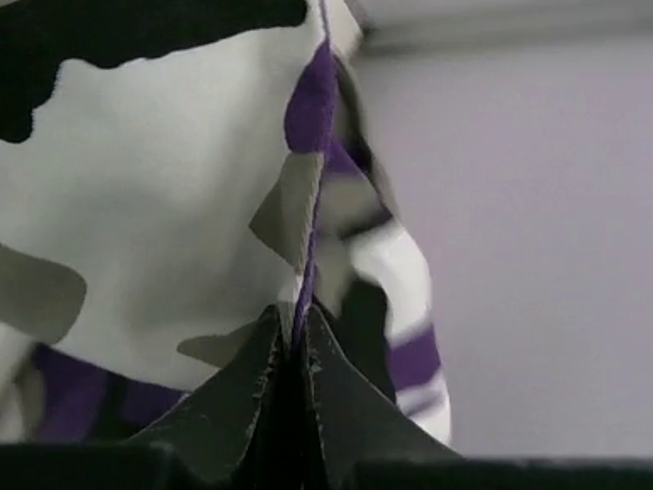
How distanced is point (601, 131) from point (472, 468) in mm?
519

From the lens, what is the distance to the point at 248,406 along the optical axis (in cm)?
9.0

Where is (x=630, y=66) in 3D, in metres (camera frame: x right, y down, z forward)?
(0.237, -0.139, 0.519)

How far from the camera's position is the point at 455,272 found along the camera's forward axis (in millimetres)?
506

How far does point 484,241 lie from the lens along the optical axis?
0.507 meters

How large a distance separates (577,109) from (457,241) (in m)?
0.142

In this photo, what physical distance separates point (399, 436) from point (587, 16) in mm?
574

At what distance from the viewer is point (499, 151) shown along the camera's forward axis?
0.544m

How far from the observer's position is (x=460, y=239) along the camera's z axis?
519 mm

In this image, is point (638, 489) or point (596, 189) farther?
point (596, 189)

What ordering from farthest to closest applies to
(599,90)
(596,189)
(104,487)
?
(599,90)
(596,189)
(104,487)

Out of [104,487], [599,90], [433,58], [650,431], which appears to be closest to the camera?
[104,487]

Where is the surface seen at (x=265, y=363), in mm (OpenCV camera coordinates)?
(-10, 19, 106)

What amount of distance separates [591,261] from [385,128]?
0.247 metres

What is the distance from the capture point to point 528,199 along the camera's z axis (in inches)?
19.89

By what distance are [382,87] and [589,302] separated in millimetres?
318

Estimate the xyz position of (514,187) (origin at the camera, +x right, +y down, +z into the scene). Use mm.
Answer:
(145, -45, 517)

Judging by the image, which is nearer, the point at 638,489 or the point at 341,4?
the point at 638,489

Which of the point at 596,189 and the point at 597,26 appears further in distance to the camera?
the point at 597,26

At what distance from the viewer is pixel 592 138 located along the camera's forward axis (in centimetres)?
50.4

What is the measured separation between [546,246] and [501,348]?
82mm

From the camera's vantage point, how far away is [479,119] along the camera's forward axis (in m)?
0.574

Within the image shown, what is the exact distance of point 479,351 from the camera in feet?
1.513
